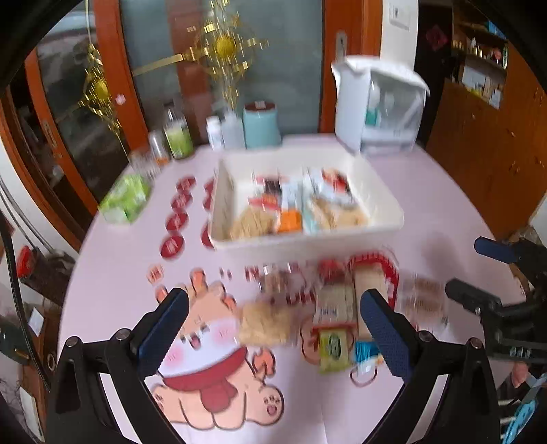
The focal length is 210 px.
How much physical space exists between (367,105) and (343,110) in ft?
0.355

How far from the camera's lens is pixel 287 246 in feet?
0.996

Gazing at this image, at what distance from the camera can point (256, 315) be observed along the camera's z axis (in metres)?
0.272

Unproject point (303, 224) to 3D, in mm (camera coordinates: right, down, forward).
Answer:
(60, -13, 391)

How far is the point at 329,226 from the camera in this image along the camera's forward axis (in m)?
0.362

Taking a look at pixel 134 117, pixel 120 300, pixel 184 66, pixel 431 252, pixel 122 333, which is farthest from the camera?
pixel 134 117

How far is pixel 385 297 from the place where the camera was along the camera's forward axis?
0.293m

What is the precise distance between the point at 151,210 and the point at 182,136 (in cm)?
23.8

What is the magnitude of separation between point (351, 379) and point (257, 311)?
0.173 m

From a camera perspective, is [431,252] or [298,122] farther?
[298,122]

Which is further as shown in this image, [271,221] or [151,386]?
[271,221]

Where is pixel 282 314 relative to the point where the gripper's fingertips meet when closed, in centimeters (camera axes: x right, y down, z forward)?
(1.5, 8.0, 14.4)

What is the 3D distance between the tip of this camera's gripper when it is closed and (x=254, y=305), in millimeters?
168

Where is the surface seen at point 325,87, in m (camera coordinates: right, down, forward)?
(0.172, -0.462, 0.545)

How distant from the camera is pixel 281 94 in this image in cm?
57.3

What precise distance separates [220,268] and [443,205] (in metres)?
0.589

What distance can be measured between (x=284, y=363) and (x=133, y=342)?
250 mm

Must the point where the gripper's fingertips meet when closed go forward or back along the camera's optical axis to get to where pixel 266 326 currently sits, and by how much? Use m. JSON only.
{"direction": "forward", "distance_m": 0.133}

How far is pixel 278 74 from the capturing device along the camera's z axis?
1.694ft

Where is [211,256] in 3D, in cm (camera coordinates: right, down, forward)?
(-11.0, 4.5, 37.3)

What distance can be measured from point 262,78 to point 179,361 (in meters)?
0.729

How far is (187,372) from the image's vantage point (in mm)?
241

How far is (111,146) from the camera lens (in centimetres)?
60.4

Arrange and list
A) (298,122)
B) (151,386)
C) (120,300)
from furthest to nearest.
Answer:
(298,122)
(120,300)
(151,386)

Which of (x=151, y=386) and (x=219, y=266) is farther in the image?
(x=219, y=266)

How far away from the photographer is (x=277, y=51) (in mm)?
452

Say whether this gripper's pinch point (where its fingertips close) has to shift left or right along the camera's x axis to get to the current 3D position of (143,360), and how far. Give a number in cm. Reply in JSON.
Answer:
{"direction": "left", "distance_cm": 4.9}
